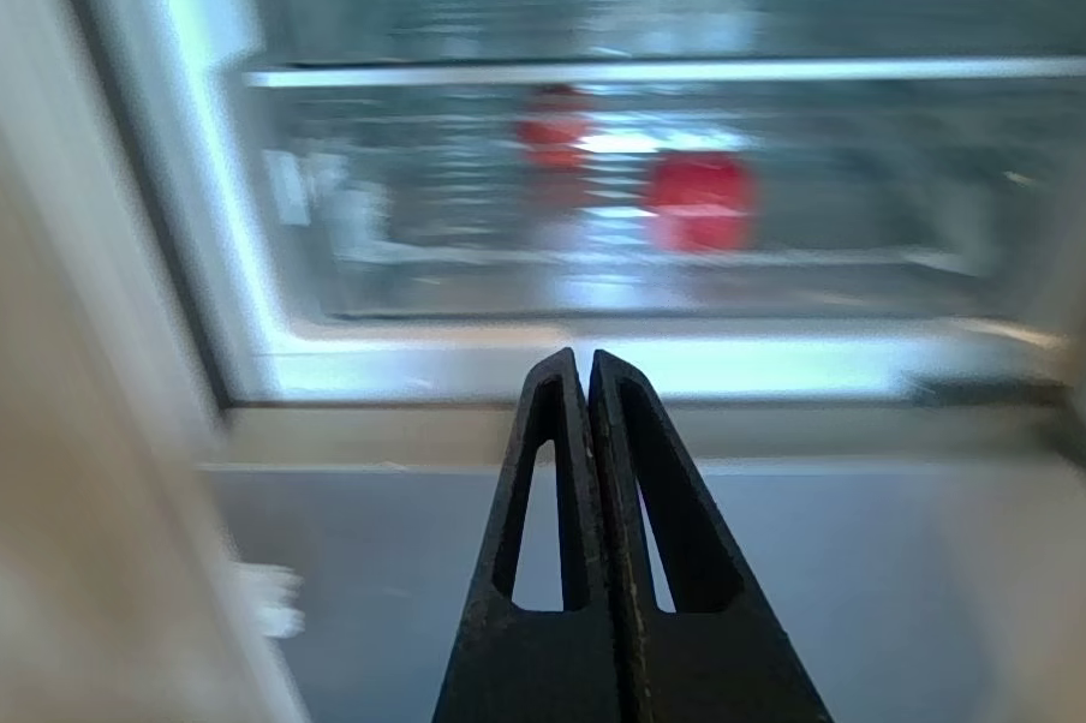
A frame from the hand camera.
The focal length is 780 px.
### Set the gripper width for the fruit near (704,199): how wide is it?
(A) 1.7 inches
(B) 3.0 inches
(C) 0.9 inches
B

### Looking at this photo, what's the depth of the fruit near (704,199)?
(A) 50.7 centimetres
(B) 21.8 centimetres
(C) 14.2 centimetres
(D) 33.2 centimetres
A

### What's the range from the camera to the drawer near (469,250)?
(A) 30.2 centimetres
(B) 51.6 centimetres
B

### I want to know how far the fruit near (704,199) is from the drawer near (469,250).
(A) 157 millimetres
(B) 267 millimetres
A

